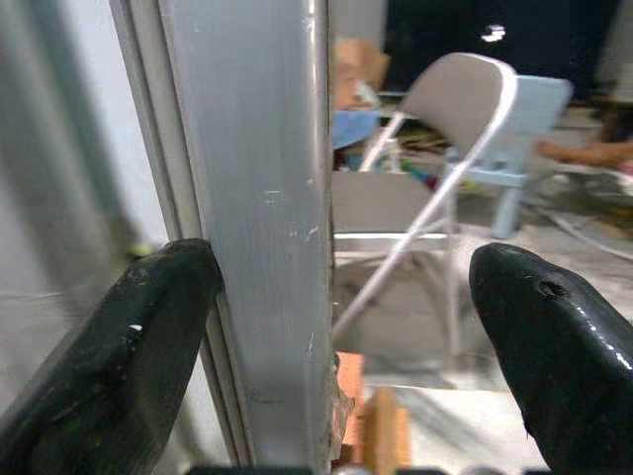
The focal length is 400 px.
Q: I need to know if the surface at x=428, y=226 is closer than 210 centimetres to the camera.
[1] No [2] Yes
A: [2]
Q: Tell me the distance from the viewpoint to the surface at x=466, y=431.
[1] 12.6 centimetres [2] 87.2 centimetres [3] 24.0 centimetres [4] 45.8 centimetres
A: [2]
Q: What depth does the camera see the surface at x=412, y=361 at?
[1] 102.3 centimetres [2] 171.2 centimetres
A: [1]
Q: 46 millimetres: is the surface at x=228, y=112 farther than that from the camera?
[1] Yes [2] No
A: [1]
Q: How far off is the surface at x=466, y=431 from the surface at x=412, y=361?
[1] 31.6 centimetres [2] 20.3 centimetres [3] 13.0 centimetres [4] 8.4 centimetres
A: [2]
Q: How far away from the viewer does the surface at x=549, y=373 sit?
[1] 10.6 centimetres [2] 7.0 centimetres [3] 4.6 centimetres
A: [2]
